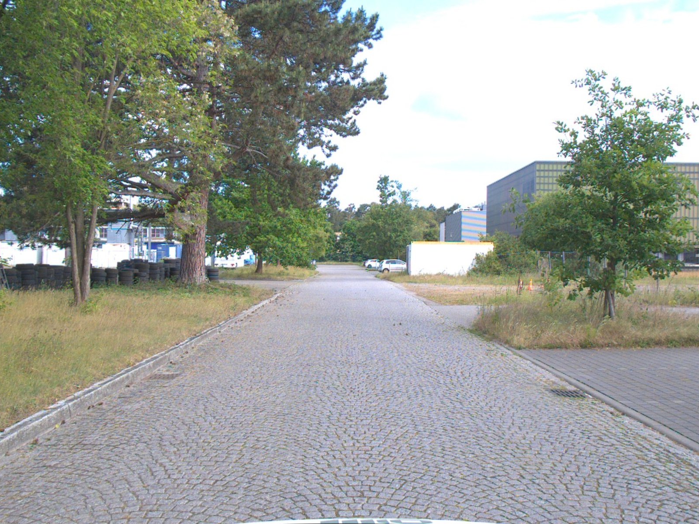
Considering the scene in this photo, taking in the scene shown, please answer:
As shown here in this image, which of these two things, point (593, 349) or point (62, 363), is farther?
point (593, 349)

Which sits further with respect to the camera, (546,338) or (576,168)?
(576,168)

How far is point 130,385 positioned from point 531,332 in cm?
816

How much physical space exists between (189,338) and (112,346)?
9.66 feet

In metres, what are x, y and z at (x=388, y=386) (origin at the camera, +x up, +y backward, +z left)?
(-1.51, -8.99, -0.49)

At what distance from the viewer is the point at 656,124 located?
14925 mm

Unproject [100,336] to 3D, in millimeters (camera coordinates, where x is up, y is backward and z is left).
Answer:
(-1196, -11725, 4161)

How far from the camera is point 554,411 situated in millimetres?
7721

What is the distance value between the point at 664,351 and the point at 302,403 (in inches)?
319

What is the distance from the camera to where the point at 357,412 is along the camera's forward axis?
7.40 meters

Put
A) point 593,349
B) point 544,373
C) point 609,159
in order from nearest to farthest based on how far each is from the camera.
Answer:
1. point 544,373
2. point 593,349
3. point 609,159

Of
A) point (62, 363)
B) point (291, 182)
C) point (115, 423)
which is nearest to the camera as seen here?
point (115, 423)

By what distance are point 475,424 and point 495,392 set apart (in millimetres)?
1964

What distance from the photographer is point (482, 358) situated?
12096 mm

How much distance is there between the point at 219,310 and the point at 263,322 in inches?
48.0

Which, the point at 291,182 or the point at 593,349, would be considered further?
the point at 291,182

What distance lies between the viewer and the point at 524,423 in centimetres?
708

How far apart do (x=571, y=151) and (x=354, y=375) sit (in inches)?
345

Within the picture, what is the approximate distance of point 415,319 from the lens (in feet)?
63.4

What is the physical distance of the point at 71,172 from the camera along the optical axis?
44.8 ft

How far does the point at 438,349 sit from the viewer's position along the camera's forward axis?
13008mm

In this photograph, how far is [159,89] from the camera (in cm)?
1471

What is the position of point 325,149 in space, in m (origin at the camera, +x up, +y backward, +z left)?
(4.27, -28.16, 0.98)
